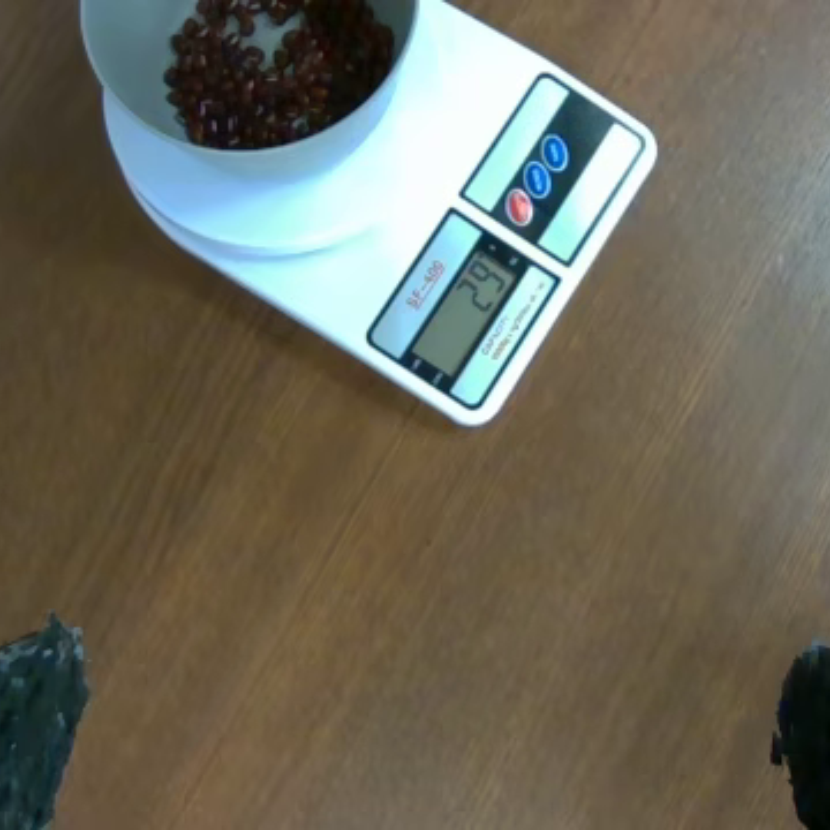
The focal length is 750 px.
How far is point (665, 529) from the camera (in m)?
0.317
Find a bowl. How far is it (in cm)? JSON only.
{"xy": [137, 42], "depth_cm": 28.6}
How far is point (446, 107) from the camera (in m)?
0.317
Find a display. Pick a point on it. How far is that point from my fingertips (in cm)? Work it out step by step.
Where the fingertips would meet: pixel (436, 681), depth ~ 9.5 cm
Display: pixel (485, 280), depth ~ 31.4 cm
Forward = object depth - fingertip depth = 31.4 - 9.5 = 21.9 cm
Right of the fingertips ~ 1.8 cm
Down from the fingertips ~ -9.1 cm
Straight-line distance = sqrt(forward**2 + right**2 + down**2) = sqrt(21.9**2 + 1.8**2 + (-9.1)**2) = 23.8 cm
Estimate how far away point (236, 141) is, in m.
0.296
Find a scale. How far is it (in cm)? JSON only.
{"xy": [420, 250], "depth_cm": 31.3}
